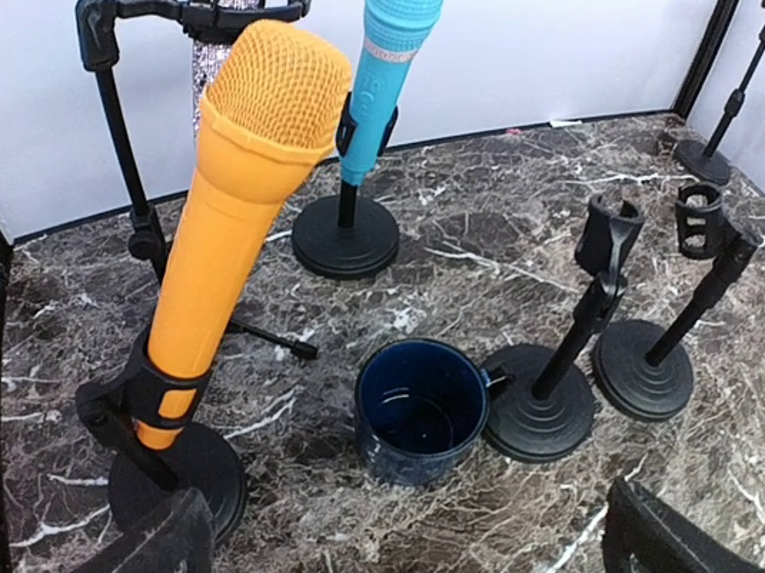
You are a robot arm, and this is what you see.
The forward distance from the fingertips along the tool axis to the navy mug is 0.24m.
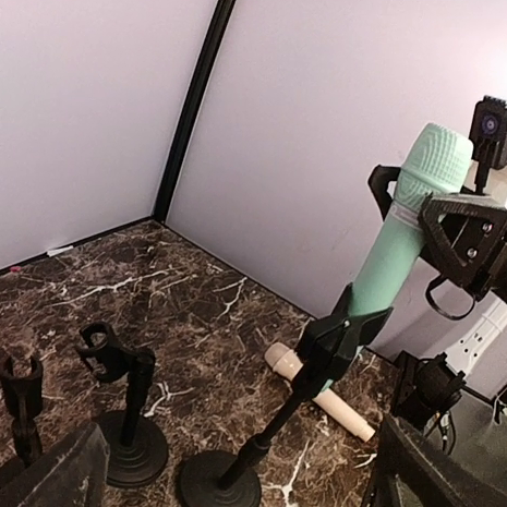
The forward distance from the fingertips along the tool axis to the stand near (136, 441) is 0.22m.
